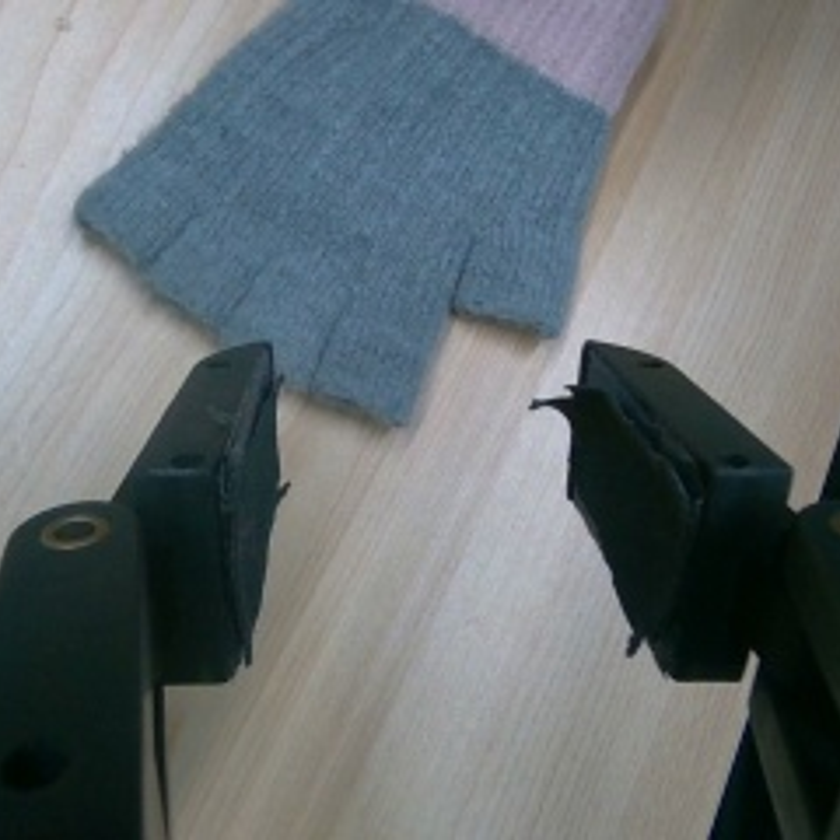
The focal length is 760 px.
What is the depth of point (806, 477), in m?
0.204
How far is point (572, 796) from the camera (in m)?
0.176
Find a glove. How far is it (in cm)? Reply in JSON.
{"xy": [348, 197], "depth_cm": 19.6}
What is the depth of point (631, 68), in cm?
22.2
